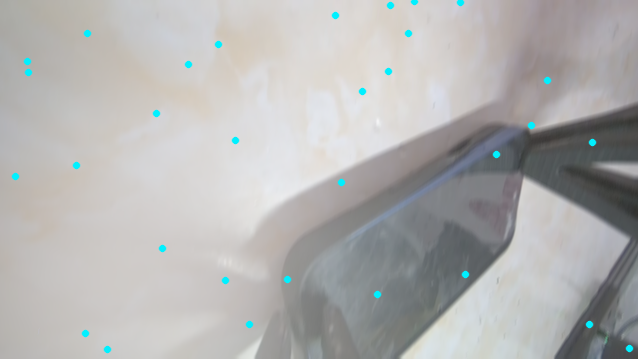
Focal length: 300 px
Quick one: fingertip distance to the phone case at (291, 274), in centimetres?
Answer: ~1.7 cm.
